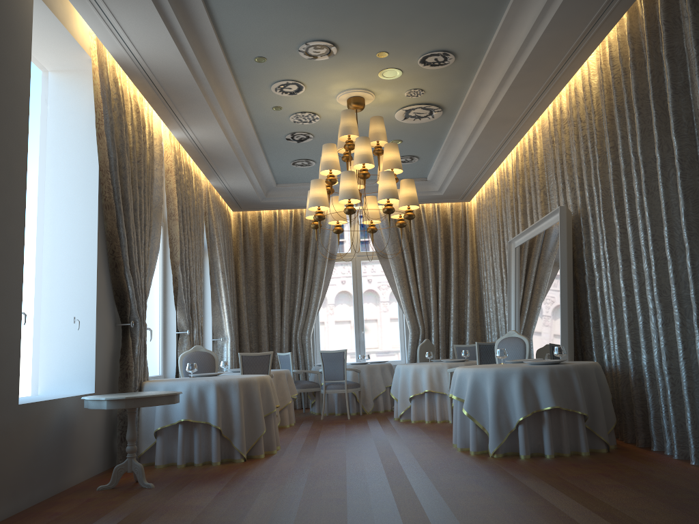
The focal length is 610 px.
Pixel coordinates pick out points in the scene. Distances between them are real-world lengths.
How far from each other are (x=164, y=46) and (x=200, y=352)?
3.87 meters

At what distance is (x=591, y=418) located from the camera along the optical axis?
227 inches

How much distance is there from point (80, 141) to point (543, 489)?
210 inches

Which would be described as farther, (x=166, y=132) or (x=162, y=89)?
(x=166, y=132)

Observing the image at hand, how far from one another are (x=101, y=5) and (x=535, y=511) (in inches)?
204

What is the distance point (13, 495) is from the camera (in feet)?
14.1

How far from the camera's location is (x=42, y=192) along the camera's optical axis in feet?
19.9

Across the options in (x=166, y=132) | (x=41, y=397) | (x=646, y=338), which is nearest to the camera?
(x=41, y=397)

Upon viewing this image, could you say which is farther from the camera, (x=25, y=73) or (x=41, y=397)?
(x=41, y=397)

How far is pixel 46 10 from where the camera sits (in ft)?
17.1

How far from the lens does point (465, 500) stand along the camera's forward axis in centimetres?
412

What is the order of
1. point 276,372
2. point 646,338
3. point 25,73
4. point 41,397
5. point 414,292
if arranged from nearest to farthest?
1. point 25,73
2. point 41,397
3. point 646,338
4. point 276,372
5. point 414,292

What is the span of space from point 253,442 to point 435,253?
287 inches

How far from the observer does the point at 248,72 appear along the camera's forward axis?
706 cm

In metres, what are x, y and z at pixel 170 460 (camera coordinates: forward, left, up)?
(6.08, 1.79, -1.99)

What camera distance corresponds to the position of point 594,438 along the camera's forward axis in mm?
5756

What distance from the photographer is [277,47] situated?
21.4 ft

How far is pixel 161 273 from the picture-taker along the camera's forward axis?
8705 mm

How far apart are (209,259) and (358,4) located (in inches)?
238

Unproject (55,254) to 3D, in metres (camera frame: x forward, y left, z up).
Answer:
(5.98, 2.90, 0.08)

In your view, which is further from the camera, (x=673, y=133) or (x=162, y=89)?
(x=162, y=89)

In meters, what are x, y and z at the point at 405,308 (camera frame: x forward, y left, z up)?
(12.15, -1.12, -0.94)

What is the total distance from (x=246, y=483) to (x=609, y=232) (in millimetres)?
4479
